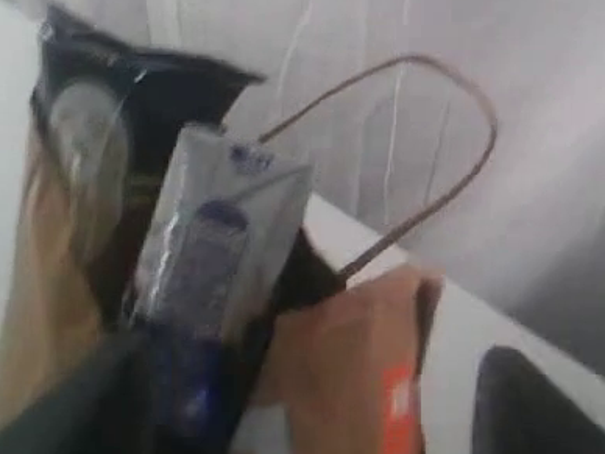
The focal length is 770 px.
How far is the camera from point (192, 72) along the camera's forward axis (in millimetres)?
263

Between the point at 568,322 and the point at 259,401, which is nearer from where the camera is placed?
the point at 259,401

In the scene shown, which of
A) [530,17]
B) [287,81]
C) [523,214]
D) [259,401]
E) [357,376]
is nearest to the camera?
[357,376]

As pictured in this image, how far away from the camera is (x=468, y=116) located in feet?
2.087

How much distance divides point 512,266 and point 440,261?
0.275 ft

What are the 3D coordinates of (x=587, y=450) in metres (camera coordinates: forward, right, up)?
(0.088, 0.032, -0.025)

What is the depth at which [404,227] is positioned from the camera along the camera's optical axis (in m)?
0.744

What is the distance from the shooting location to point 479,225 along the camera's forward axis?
2.220 ft

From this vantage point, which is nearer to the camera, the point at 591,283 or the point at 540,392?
the point at 540,392

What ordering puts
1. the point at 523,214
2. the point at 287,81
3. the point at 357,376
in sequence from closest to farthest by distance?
1. the point at 357,376
2. the point at 523,214
3. the point at 287,81

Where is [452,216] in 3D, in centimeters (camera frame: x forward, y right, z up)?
(69.7, 13.7, 1.0)

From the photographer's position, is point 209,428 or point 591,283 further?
point 591,283

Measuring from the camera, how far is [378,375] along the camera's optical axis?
0.607 feet

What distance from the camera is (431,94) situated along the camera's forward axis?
25.71 inches

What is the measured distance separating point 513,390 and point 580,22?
0.481m

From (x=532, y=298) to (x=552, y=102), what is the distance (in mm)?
181

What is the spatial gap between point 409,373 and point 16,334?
0.640 feet

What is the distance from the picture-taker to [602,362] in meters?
0.637

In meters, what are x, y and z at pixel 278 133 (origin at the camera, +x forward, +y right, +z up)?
(0.821, -0.026, 0.101)

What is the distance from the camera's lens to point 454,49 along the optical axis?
2.003ft

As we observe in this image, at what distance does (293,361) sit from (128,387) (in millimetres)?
125

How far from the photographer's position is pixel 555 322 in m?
0.655
